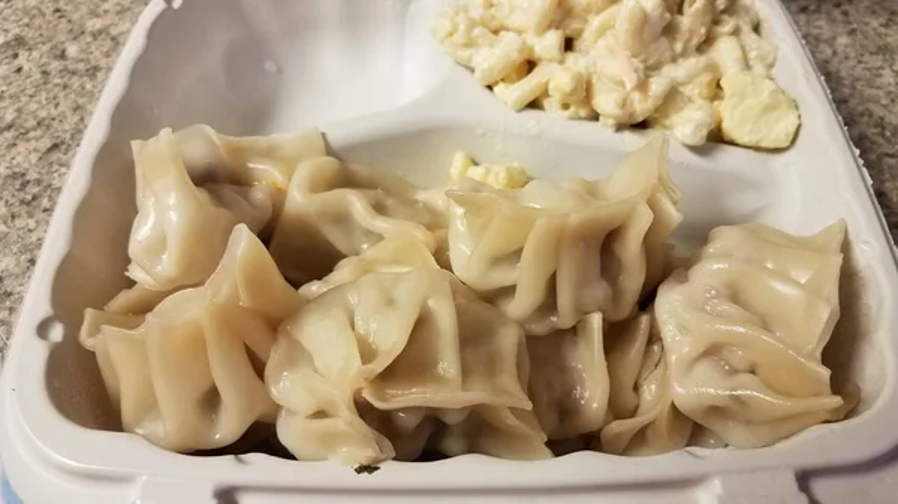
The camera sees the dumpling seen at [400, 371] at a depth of 0.336 m.
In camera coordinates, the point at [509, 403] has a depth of 0.334 m.
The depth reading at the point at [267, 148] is 0.415 m.
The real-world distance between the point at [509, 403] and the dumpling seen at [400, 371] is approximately 0.029 m.
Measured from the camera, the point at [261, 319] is 0.347 m away.
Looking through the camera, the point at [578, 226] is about 0.357 m away.
